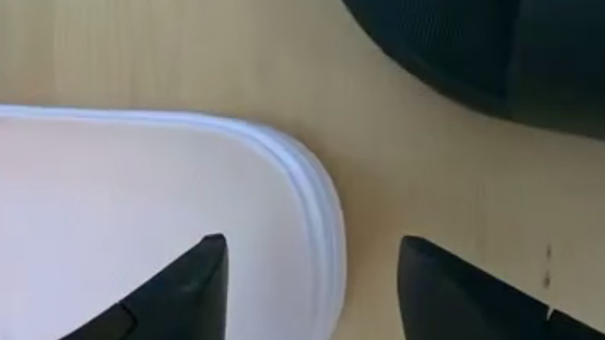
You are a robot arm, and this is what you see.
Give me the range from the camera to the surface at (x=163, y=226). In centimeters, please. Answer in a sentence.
The distance from the camera to the surface at (x=163, y=226) is 16.5 cm.

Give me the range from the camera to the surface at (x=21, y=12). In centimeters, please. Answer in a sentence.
The camera is separated from the surface at (x=21, y=12) by 17.6 cm.

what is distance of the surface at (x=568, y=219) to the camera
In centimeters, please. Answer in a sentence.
The distance between the lens and the surface at (x=568, y=219) is 14.8 cm.

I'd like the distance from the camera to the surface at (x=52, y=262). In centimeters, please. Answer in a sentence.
The surface at (x=52, y=262) lies at roughly 17.6 cm from the camera.

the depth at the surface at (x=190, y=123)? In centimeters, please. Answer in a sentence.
From the look of it, the surface at (x=190, y=123) is 15.8 cm from the camera.

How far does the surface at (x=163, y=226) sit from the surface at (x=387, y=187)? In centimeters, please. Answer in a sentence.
Going straight from the surface at (x=387, y=187) to the surface at (x=163, y=226) covers 6.7 cm.

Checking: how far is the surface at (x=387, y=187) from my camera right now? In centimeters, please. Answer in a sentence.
The range from the camera to the surface at (x=387, y=187) is 15.7 cm.

